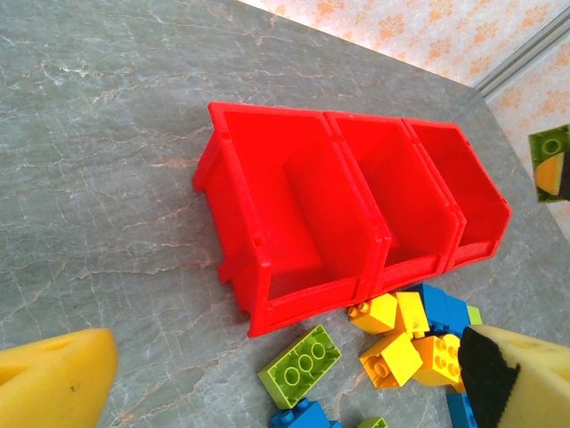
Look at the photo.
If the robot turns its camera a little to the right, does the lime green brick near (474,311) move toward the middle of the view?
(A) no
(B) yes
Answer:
B
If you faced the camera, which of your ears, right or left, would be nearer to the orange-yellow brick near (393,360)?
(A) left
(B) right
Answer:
A
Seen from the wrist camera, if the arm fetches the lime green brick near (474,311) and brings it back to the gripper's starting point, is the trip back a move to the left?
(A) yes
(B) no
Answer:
A
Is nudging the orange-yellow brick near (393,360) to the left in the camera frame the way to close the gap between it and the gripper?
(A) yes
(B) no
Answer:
A
